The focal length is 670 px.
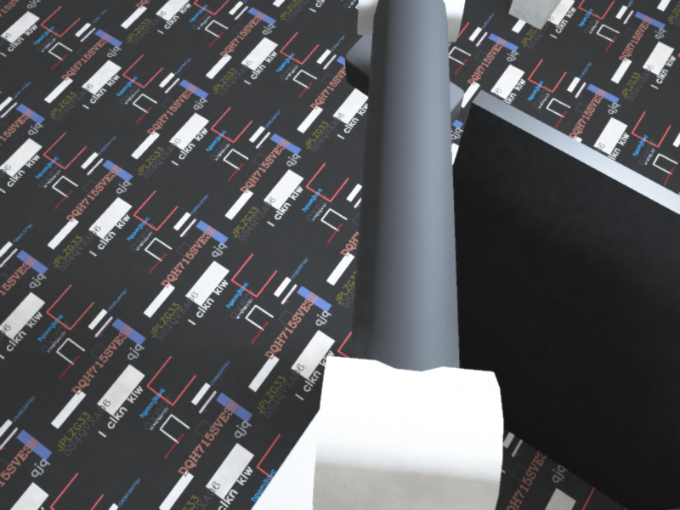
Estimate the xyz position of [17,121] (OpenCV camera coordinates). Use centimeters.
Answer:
(-96.2, -39.7, 201.1)

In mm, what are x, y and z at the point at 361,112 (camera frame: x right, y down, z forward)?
(65, -429, 2029)

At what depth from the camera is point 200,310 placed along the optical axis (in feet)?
5.844

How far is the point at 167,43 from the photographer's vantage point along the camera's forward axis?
2.128 m

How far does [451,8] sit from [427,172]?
0.207 metres

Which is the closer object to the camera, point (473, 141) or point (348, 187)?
point (473, 141)

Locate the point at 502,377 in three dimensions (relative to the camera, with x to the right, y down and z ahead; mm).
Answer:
(332, 251, 1376)

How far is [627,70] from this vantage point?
82.44 inches

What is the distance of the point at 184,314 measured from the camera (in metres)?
1.777

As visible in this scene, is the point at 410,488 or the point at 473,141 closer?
the point at 410,488

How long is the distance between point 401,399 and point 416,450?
25 millimetres

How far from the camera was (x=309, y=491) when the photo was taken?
90.3 centimetres

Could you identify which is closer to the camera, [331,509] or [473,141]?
[331,509]

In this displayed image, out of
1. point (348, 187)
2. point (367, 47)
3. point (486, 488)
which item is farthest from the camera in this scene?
point (348, 187)

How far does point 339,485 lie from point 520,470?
4.694 ft

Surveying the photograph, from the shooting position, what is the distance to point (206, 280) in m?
1.815

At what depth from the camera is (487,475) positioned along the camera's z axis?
1.052 feet

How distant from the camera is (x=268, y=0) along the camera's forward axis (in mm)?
2200

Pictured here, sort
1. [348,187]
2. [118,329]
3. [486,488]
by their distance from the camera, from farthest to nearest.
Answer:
[348,187] > [118,329] > [486,488]

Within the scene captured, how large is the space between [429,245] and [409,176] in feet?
0.177

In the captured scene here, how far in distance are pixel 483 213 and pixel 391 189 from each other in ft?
1.653

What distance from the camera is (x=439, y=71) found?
503mm

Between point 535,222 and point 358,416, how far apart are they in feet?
1.916
